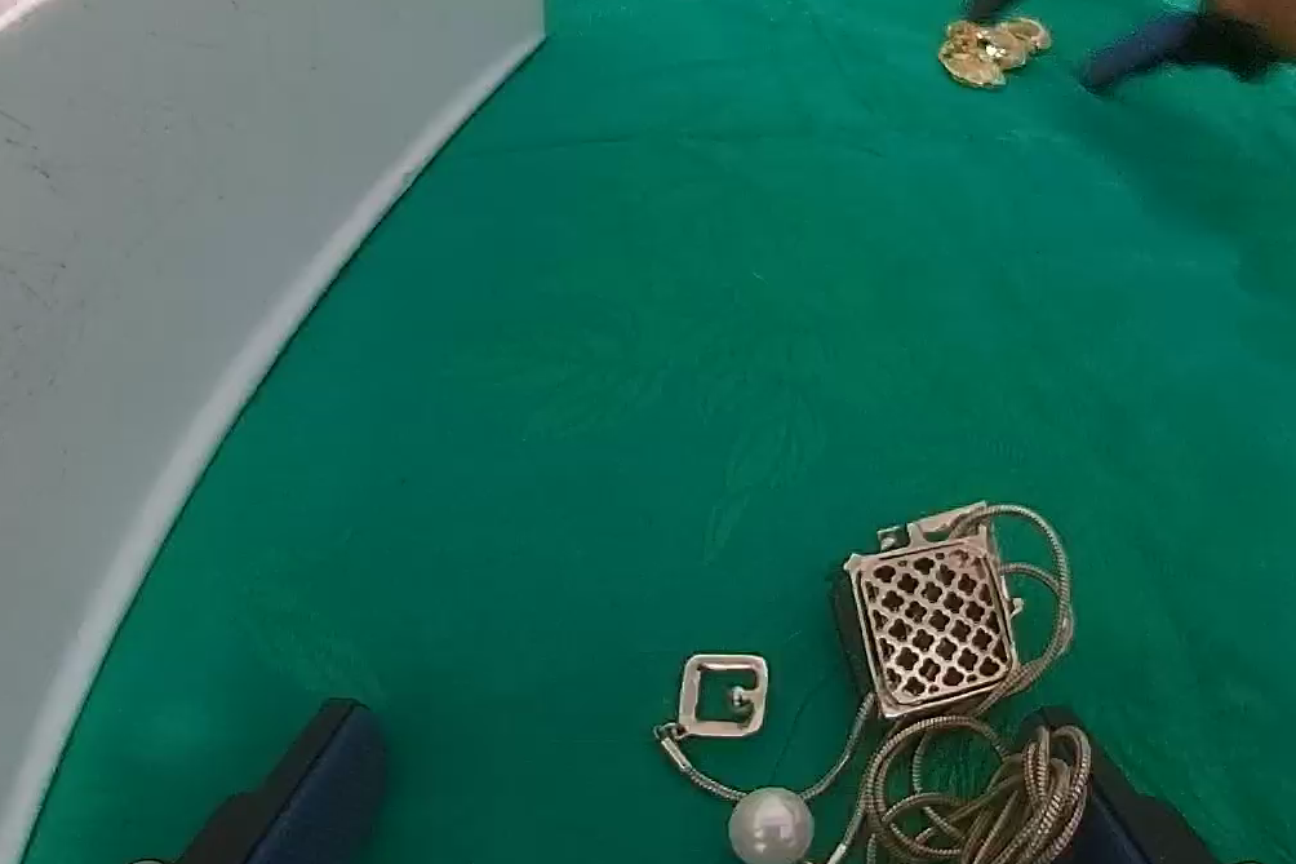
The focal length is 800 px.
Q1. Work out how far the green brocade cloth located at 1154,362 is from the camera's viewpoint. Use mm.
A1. 158 mm

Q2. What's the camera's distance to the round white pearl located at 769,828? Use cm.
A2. 9.7 cm

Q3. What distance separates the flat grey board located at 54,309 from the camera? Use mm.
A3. 94 mm

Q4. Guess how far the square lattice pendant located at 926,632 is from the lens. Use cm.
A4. 10.8 cm

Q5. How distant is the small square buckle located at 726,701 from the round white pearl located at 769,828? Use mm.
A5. 21 mm

